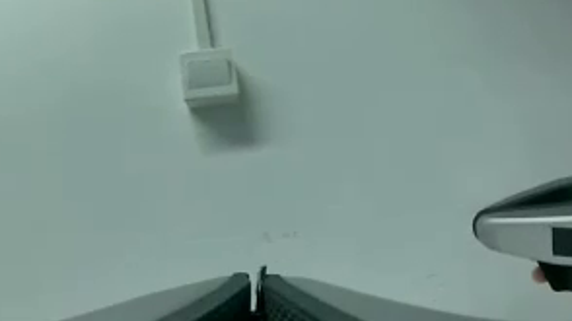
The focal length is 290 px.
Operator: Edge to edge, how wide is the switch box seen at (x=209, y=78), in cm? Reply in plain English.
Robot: A gripper closing on the switch box seen at (x=209, y=78) needs an opening of about 8.7 cm.
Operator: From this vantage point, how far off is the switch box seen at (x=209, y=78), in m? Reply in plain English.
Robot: The switch box seen at (x=209, y=78) sits 0.441 m from the camera.
